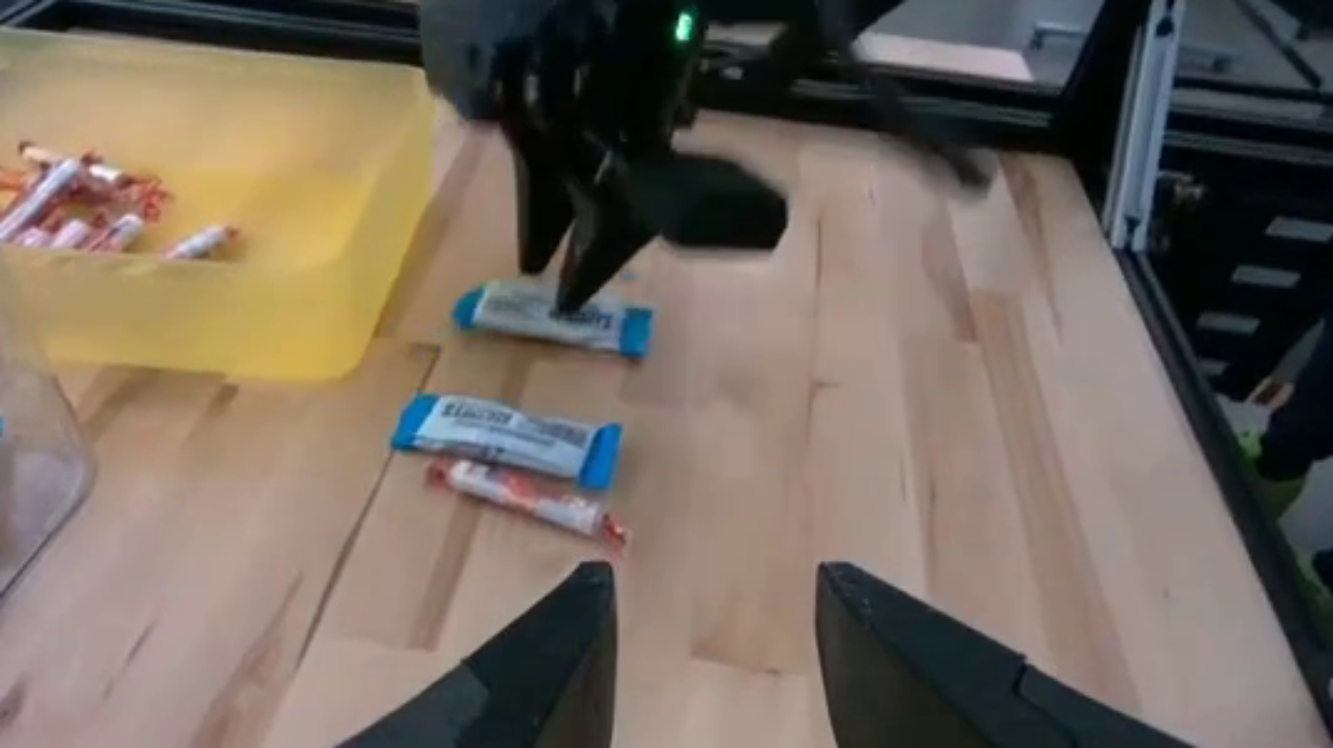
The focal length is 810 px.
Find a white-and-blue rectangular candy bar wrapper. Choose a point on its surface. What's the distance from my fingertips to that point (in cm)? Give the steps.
Where the fingertips would meet: at (720, 595), depth ≈ 11.0 cm
White-and-blue rectangular candy bar wrapper: at (453, 423), depth ≈ 33.5 cm
Ahead = object depth - fingertip depth = 33.5 - 11.0 = 22.5 cm
Right of the fingertips ≈ -9.0 cm
Down from the fingertips ≈ -3.2 cm
Straight-line distance = sqrt(ahead^2 + right^2 + down^2) = sqrt(22.5^2 + (-9.0)^2 + (-3.2)^2) = 24.4 cm
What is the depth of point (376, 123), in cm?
44.9
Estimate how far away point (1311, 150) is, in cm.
55.0
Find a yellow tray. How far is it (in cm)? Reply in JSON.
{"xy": [282, 140], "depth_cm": 46.5}
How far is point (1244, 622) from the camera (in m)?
0.313
